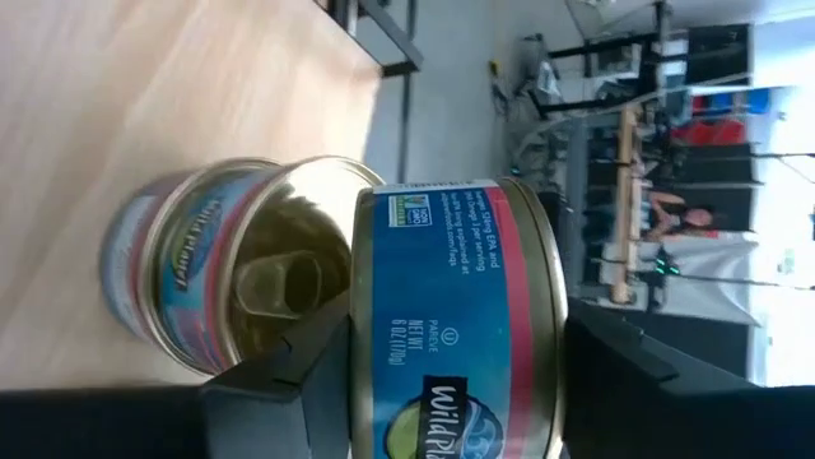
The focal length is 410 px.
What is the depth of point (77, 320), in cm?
14.9
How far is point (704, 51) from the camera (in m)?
2.775
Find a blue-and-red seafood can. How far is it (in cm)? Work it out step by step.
Pixel: (452, 319)
Opposite edges: (355, 318), (566, 318)
Span in pixels = 566 - 355 = 211 px
Physical span ~ 4.3 cm
Depth = focal length * physical span / span in pixels = 410 * 4.3 / 211 = 8.4 cm
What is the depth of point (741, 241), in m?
3.492
